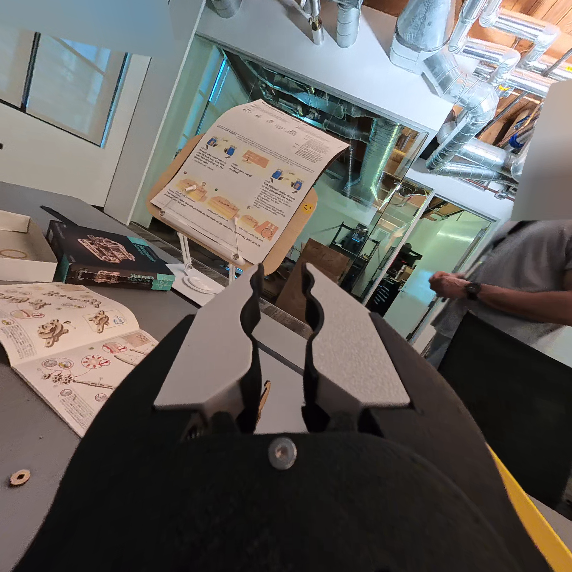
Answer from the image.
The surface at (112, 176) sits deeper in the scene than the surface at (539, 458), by 242 centimetres.
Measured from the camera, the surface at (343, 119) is 397 centimetres away.
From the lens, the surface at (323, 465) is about 5 centimetres away.
